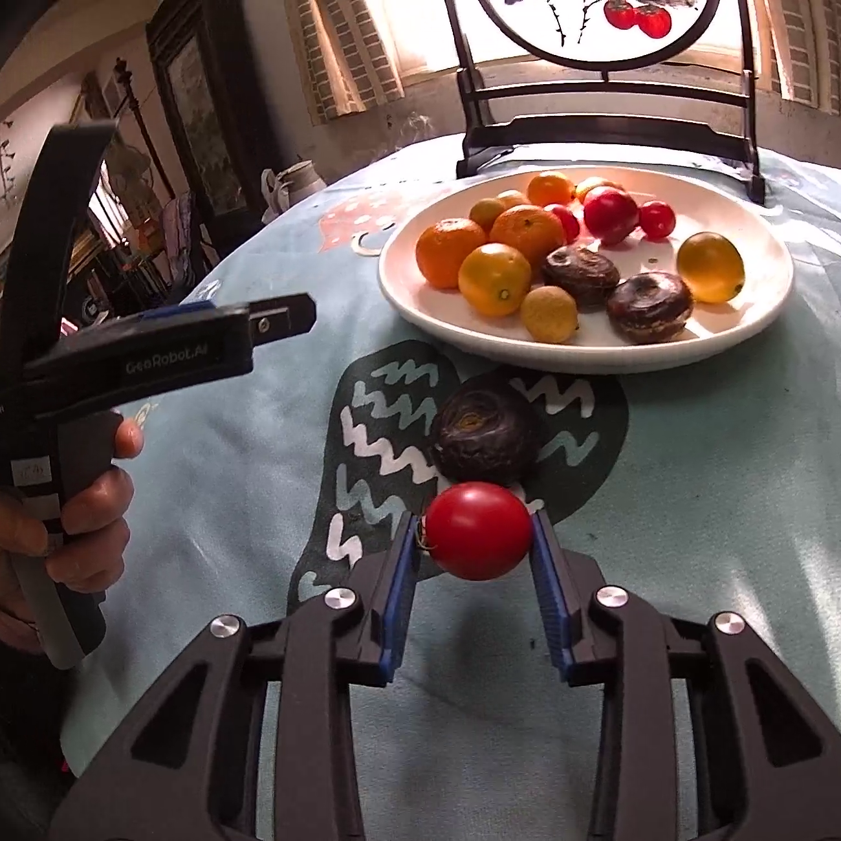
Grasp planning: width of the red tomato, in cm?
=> The red tomato: about 3.1 cm.
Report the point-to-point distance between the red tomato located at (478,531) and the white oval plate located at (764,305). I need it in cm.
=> About 16.4 cm.
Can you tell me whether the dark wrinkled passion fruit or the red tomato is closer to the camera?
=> Going with the red tomato.
